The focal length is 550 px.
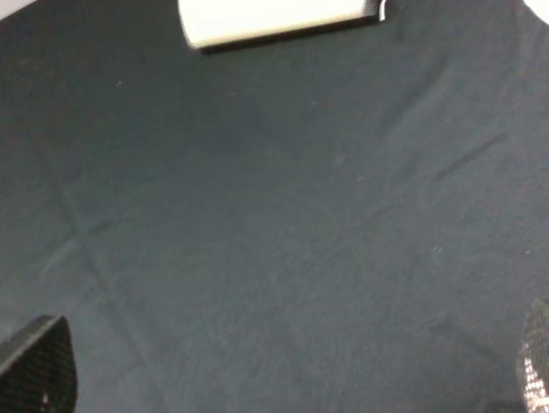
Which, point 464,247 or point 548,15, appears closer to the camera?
point 464,247

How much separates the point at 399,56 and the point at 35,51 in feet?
1.045

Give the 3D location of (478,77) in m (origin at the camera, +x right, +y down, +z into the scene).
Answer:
(0.157, -0.100, 0.432)

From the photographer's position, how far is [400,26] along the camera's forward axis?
0.457 m

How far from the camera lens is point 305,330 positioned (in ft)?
1.250

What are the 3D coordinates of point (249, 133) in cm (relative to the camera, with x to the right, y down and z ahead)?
(-2.0, -5.8, 44.1)

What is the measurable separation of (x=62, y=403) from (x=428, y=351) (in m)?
0.300

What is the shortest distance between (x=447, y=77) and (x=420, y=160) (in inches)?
2.92

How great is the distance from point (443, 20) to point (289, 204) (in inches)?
7.82

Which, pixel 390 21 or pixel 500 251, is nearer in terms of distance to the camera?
pixel 500 251

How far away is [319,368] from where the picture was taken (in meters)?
0.371

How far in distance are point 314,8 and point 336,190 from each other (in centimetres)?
15.3

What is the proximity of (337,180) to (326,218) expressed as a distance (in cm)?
3.1

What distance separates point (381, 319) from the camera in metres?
0.377

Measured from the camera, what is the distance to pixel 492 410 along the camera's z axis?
0.349m

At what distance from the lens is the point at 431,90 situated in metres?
0.433

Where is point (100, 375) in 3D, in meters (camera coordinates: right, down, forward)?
(-0.121, 0.118, 0.388)

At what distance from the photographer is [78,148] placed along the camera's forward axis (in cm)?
45.6

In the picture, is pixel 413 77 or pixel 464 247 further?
pixel 413 77

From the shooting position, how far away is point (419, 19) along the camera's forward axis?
458 millimetres

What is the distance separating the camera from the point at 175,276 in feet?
1.335
